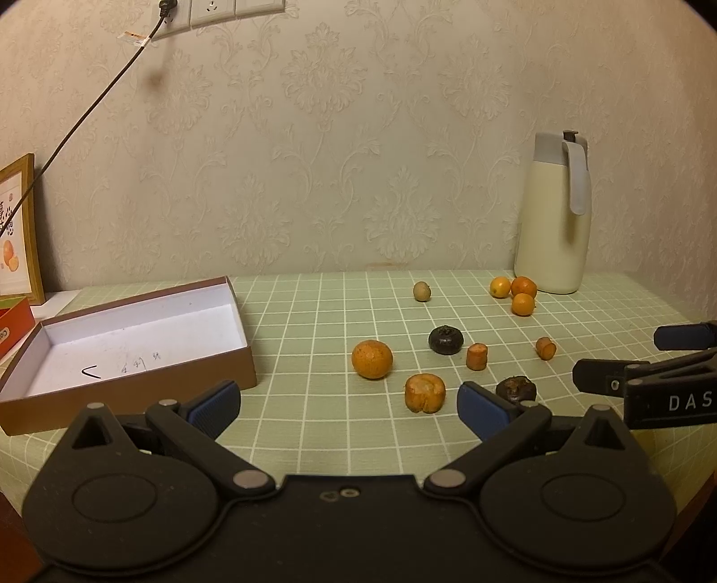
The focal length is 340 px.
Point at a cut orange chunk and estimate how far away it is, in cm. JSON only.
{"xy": [425, 393], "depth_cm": 26.9}
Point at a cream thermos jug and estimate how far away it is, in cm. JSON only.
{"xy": [556, 215], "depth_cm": 43.8}
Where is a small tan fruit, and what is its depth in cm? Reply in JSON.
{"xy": [421, 292], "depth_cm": 46.6}
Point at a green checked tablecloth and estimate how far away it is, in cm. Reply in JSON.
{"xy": [314, 431], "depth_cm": 25.6}
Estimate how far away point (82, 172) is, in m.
0.484
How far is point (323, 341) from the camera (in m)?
0.387
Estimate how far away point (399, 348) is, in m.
0.370
